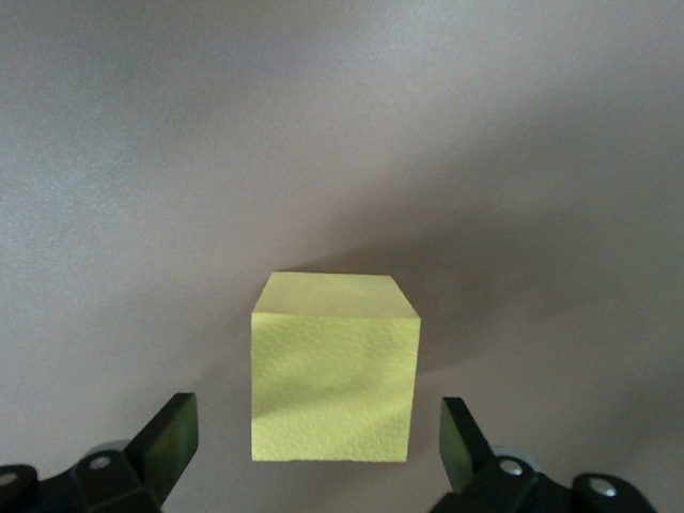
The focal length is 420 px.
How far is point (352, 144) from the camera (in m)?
0.189
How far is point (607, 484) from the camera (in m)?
0.095
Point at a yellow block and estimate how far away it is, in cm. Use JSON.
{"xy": [336, 336], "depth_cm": 14.2}
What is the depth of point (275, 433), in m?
0.150
